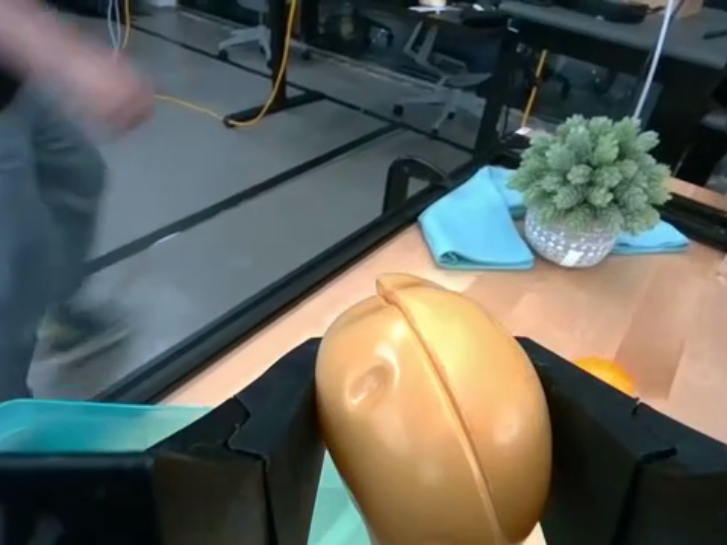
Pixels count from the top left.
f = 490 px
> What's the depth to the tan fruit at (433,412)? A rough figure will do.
70 millimetres
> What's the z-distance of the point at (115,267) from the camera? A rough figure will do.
1717 millimetres
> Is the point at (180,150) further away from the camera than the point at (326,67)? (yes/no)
No
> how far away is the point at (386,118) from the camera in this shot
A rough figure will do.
3035 millimetres
